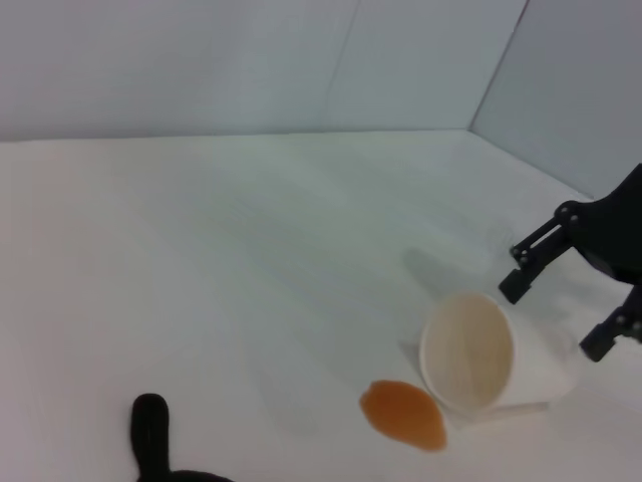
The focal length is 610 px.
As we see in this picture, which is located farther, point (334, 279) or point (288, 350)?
point (334, 279)

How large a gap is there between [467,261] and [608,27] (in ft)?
1.636

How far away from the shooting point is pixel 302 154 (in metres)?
0.658

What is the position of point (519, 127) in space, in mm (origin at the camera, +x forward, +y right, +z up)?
(967, 322, 183)

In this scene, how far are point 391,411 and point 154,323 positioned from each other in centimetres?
14.4

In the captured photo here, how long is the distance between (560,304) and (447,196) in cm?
19.6

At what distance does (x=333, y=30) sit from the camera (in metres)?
0.665

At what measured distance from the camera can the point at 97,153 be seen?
0.494 m

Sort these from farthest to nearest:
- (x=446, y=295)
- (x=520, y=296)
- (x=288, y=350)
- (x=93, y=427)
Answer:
1. (x=446, y=295)
2. (x=520, y=296)
3. (x=288, y=350)
4. (x=93, y=427)

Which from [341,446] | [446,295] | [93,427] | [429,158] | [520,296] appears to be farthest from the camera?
[429,158]

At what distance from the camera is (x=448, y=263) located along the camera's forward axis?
0.553m

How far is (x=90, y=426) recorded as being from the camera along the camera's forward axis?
27.4 centimetres

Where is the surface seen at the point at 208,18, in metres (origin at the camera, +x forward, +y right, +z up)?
(0.545, -0.094, 0.199)

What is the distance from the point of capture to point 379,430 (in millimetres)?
337

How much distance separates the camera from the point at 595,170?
35.33 inches

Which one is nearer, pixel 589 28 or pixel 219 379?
pixel 219 379

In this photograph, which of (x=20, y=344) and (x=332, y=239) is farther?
(x=332, y=239)

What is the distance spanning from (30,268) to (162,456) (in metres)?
0.145

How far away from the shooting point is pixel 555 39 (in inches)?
35.71

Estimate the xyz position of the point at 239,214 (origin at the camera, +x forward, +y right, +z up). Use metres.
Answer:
(0.490, -0.060, 0.024)

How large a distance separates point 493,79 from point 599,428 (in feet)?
2.274

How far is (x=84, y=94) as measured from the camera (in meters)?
0.504
